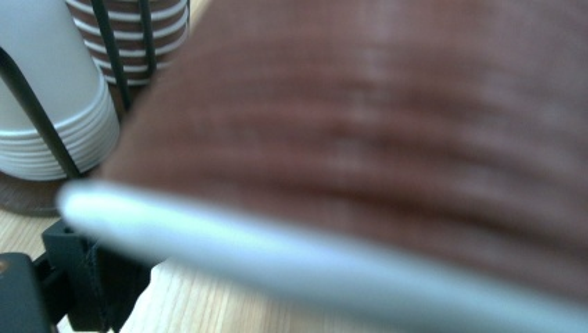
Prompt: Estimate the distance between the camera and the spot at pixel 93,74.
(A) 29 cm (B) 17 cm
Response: (B) 17 cm

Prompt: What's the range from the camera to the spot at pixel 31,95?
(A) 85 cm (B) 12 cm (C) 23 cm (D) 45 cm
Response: (B) 12 cm

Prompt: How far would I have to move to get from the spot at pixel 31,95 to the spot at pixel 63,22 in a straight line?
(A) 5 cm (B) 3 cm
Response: (A) 5 cm

